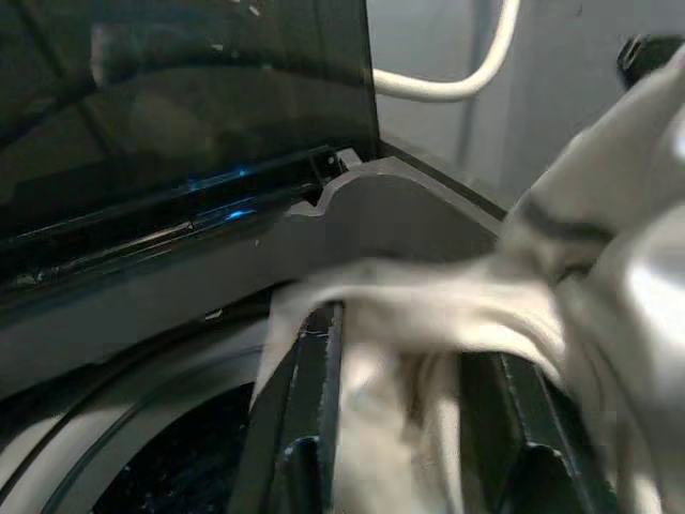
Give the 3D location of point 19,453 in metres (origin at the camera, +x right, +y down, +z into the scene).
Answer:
(-0.248, 0.150, 0.330)

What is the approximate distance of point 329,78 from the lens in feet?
1.068

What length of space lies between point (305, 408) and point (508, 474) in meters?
0.033

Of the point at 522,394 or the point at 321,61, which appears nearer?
the point at 522,394

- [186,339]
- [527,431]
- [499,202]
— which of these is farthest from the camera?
[186,339]

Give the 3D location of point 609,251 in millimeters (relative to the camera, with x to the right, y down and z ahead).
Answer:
(49, -1, 80)

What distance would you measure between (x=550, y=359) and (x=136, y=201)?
0.996 feet

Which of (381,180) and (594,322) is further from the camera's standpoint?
(381,180)

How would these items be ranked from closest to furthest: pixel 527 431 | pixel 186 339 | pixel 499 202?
pixel 527 431, pixel 499 202, pixel 186 339

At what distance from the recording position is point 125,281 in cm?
29.4

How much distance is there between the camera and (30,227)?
0.285 m

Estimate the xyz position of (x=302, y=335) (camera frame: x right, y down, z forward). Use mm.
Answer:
(-9, 16, 86)

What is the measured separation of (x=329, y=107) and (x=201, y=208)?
0.407ft

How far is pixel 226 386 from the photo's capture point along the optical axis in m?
0.440

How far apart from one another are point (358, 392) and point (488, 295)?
41 millimetres

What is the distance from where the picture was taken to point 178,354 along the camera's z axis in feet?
1.363

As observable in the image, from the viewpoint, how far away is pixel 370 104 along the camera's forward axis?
1.139 feet

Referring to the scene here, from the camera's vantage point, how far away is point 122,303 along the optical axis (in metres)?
0.301

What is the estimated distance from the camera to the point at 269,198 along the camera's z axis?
334 mm

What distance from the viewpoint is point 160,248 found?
299 mm

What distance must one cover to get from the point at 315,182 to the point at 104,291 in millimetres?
170

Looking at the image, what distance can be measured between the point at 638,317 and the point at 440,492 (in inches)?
2.06

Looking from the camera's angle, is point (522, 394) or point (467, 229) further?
point (467, 229)
